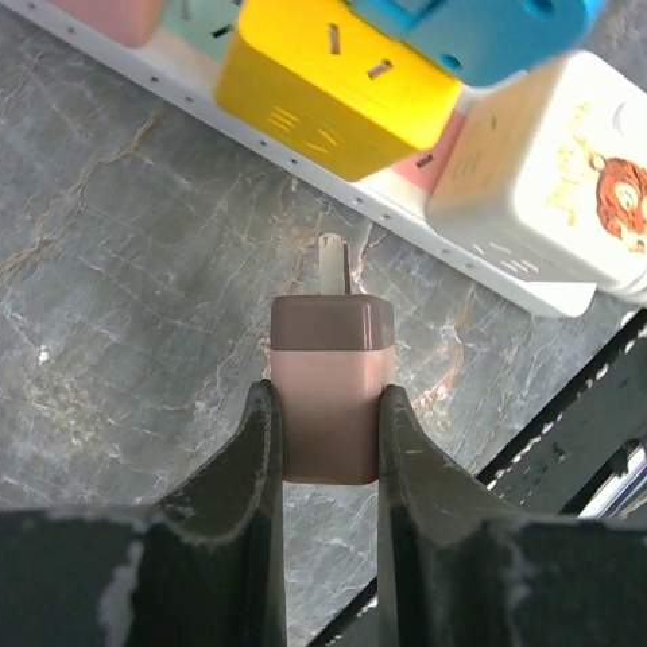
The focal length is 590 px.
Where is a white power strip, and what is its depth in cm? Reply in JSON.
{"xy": [166, 66], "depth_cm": 18.9}
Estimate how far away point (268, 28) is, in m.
0.139
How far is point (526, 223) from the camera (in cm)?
16.9
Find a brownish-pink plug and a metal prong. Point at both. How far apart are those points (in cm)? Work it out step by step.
Brownish-pink plug: at (333, 326), depth ≈ 13.2 cm
Metal prong: at (337, 289), depth ≈ 14.6 cm
Offset across the image ≈ 0.9 cm
Depth offset = 14.6 - 13.2 = 1.4 cm
Total distance = √(offset across the image² + depth offset²) = √(0.9² + 1.4²) = 1.7 cm
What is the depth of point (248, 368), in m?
0.232
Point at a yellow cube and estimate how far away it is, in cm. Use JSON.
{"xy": [333, 88], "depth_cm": 14.6}
